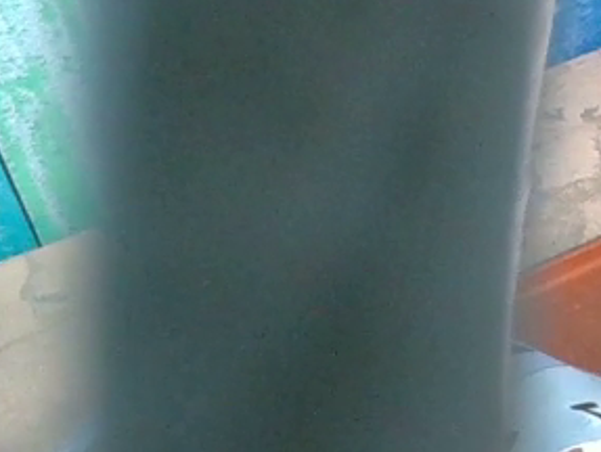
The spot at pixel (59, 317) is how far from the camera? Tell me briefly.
Looks like 49.0 centimeters.
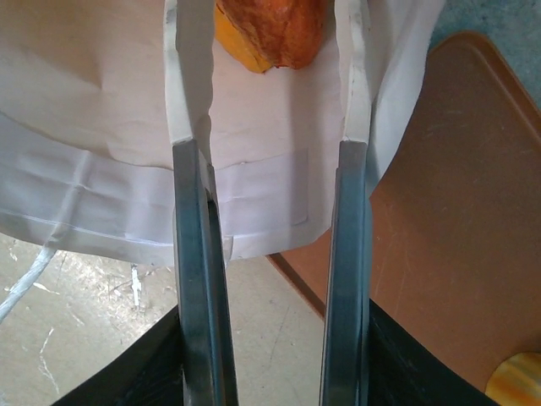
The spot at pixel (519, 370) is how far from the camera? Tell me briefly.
Looks like 30.7 centimeters.
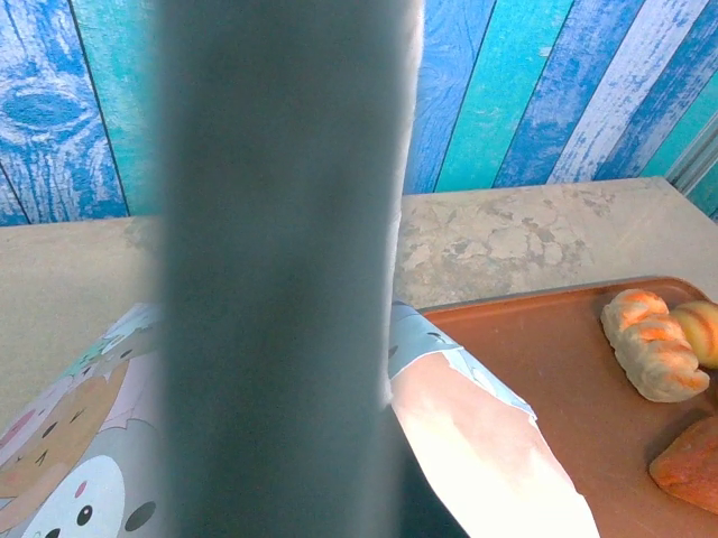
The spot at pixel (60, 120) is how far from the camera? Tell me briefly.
Looks like 39.3 centimeters.
